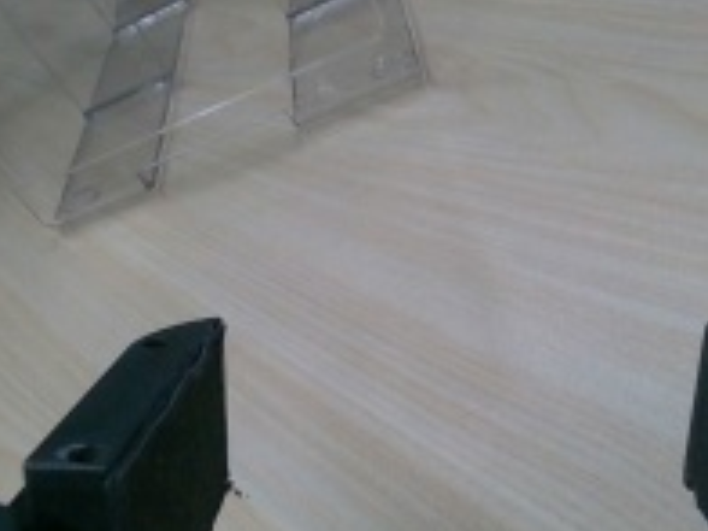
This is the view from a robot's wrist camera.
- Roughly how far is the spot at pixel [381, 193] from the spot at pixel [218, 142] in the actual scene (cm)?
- Roughly 8.6 centimetres in a straight line.
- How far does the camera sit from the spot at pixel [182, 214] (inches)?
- About 10.4 inches from the camera.
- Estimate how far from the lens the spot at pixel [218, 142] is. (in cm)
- That's 28.9 centimetres.
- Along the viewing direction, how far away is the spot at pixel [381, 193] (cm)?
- 22.8 centimetres from the camera.
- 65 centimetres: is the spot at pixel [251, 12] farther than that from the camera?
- nope
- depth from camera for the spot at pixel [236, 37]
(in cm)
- Its depth is about 34.8 centimetres.
